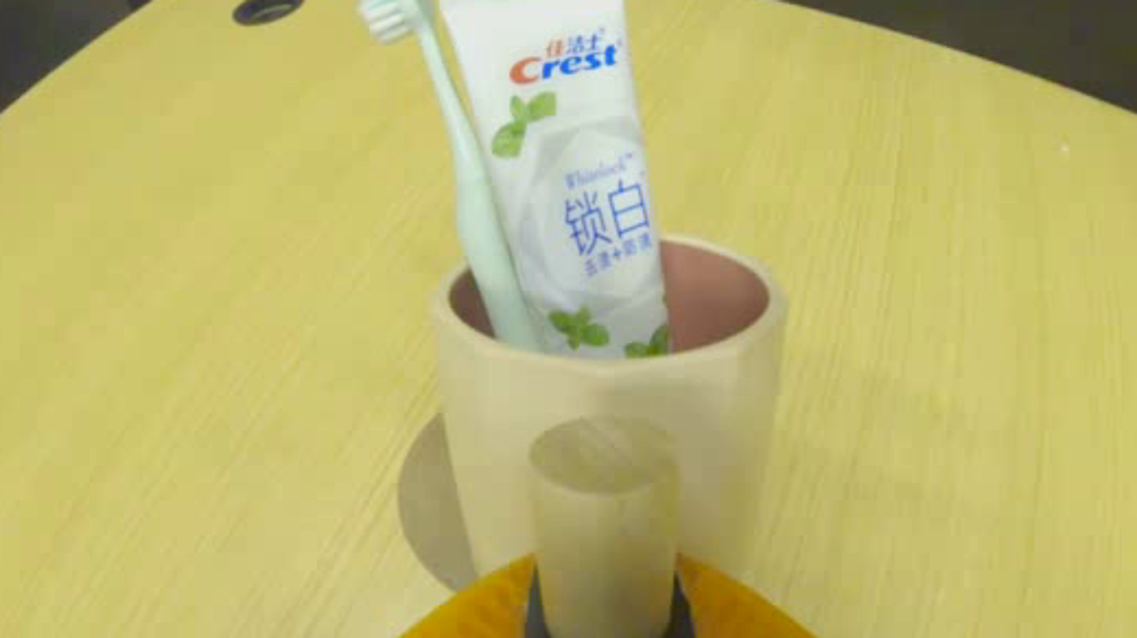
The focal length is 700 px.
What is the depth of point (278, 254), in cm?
26.8
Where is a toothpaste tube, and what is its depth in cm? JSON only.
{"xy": [541, 44], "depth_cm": 12.0}
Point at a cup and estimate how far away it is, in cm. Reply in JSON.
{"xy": [696, 394], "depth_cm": 12.3}
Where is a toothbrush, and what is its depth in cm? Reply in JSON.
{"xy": [484, 230], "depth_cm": 13.1}
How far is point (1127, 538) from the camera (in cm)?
19.4
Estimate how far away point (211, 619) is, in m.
0.170
